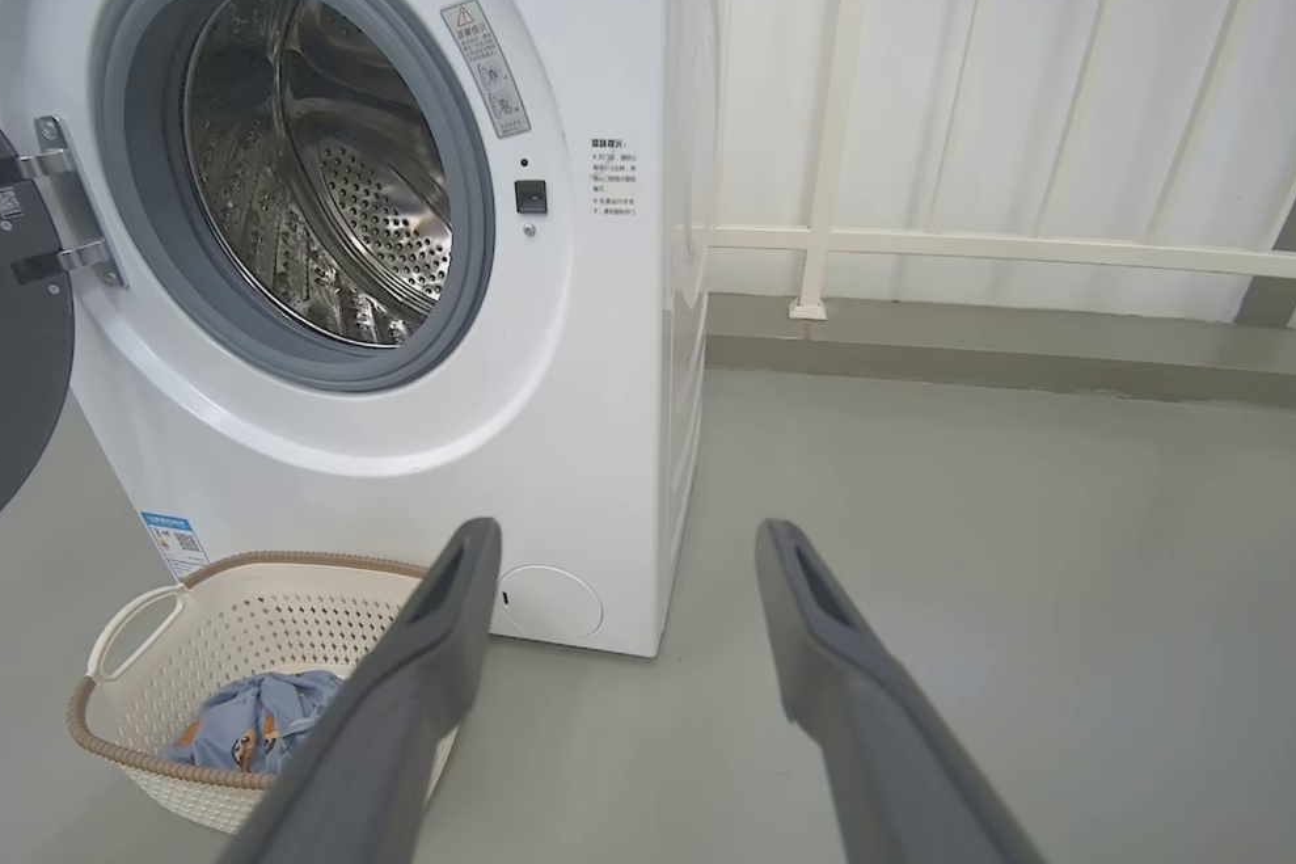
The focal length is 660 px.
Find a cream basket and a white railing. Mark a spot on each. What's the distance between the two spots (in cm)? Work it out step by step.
Cream basket: at (228, 623), depth ≈ 62.4 cm
White railing: at (1080, 249), depth ≈ 106.7 cm
Gap in the image plane ≈ 124.6 cm
Depth gap = 106.7 − 62.4 = 44.3 cm
Distance = √(gap in the image plane² + depth gap²) = √(124.6² + 44.3²) = 132.2 cm
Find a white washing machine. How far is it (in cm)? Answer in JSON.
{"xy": [608, 462], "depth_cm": 52.0}
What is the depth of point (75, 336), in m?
0.582
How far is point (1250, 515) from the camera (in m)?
0.801
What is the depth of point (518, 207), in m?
0.445
